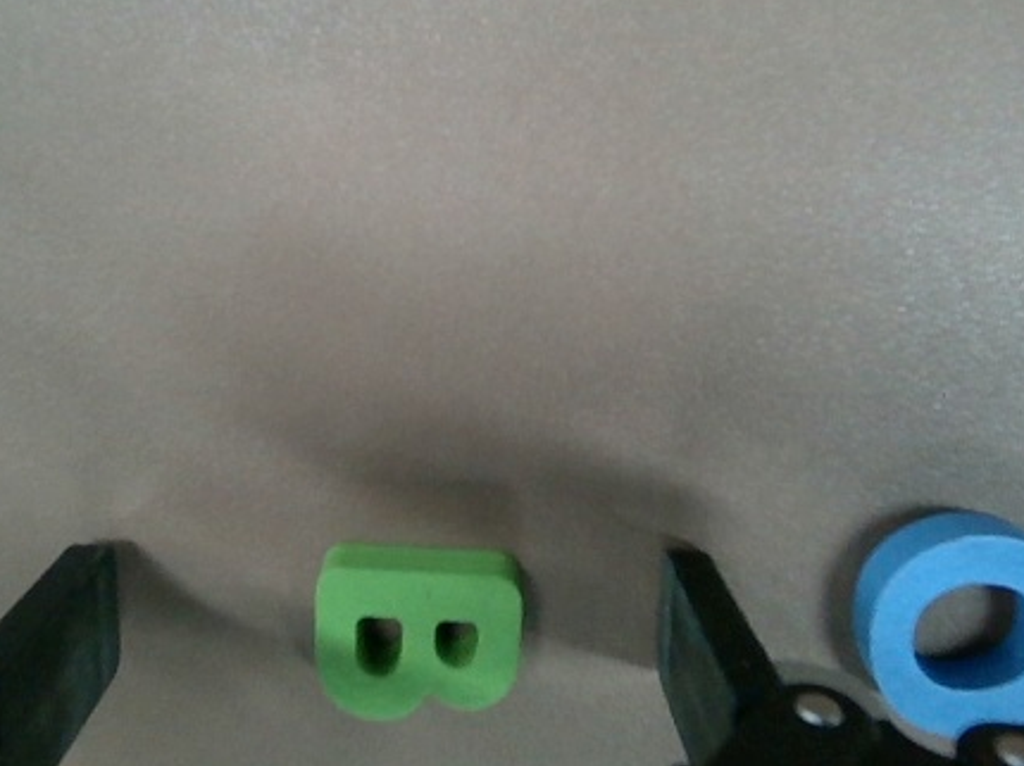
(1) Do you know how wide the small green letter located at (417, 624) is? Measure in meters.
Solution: 0.030 m, roughly.
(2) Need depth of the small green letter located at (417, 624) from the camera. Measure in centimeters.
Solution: Looks like 13.8 cm.
